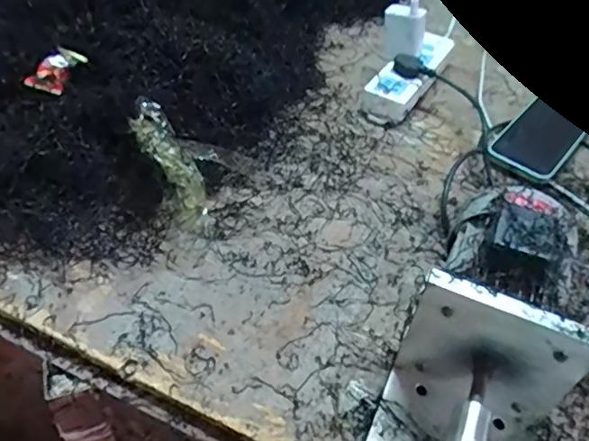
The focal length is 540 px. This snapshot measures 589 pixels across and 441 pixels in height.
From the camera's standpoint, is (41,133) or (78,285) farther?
(41,133)

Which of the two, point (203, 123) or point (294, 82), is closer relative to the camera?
point (203, 123)

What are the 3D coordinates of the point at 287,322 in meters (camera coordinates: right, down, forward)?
(-0.006, 0.088, 0.466)

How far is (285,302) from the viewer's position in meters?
0.482

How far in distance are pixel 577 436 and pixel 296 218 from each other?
0.305 metres

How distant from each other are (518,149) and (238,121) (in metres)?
0.331

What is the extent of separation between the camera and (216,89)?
598mm

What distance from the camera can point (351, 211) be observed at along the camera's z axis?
1.851ft

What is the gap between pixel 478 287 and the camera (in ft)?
1.156

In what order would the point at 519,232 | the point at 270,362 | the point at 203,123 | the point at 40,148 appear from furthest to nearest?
the point at 203,123
the point at 40,148
the point at 270,362
the point at 519,232

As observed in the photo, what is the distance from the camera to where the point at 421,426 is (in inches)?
15.75

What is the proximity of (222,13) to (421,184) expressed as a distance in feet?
1.044

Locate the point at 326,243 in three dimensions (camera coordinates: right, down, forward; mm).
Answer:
(32, 23, 533)

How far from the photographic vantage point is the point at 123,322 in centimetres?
45.4

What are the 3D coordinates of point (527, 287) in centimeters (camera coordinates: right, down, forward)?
(16.2, 4.7, 37.5)

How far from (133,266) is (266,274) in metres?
0.121

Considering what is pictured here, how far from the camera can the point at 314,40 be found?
2.486ft

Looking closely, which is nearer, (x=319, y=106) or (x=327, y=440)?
(x=327, y=440)

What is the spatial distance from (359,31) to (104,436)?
0.656 m

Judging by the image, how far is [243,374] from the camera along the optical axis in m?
0.430

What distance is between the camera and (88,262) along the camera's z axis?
0.485 meters

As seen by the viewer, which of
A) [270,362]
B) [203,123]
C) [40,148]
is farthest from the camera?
[203,123]

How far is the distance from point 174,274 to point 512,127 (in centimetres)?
44.6
